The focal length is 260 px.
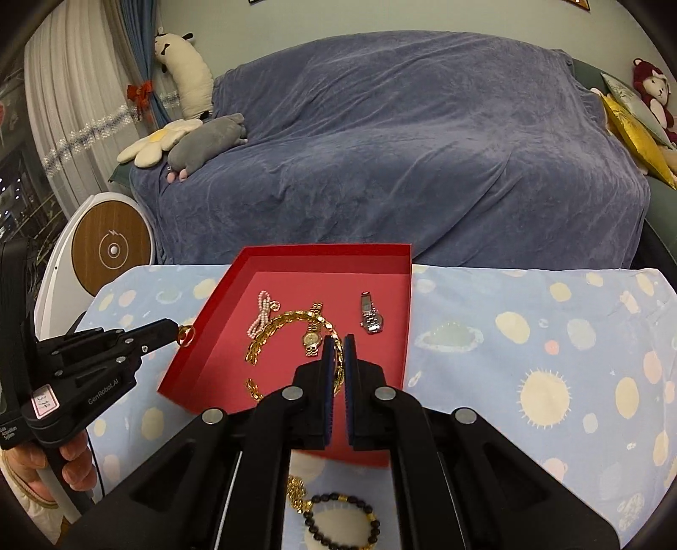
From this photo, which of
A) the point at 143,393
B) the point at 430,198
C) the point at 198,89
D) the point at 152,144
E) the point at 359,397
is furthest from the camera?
the point at 198,89

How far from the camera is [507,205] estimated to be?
61.9 cm

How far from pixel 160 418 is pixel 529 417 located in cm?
40.9

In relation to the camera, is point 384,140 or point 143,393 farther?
point 384,140

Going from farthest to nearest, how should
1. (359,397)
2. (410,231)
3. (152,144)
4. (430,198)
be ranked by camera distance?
1. (152,144)
2. (410,231)
3. (430,198)
4. (359,397)

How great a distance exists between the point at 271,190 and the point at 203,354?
2.164ft

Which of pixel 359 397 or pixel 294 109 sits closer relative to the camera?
pixel 359 397

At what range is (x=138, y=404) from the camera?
24.5 cm

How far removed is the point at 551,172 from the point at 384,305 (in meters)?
0.707

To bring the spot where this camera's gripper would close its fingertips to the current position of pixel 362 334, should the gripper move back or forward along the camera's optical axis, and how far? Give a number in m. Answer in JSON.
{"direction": "forward", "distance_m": 0.153}

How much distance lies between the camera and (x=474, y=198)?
64.3 cm

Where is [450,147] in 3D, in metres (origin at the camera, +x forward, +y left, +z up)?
(0.651, -0.329, 0.372)

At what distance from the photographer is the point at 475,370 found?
22.0 centimetres

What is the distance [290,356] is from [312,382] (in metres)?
0.202

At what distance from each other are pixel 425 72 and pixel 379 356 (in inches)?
44.05

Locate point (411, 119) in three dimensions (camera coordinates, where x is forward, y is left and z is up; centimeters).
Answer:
(84.8, -28.0, 59.9)

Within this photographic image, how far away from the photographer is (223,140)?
1.036m

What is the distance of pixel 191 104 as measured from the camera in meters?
1.261

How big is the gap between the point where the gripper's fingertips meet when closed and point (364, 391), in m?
0.047

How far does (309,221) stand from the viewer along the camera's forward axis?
840 mm

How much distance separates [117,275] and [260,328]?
3.444 ft

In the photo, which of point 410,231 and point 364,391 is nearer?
point 364,391

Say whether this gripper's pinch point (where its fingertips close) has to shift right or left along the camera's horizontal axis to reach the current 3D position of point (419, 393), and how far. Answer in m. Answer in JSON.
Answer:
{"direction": "right", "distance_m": 0.074}

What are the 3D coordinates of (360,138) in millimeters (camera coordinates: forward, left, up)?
(802, -75, 466)

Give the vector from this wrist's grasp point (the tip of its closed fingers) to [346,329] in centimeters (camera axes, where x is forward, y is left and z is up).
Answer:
(16.3, -0.8, -2.5)

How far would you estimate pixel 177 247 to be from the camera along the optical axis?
1086 mm

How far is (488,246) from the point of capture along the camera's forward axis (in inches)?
26.86
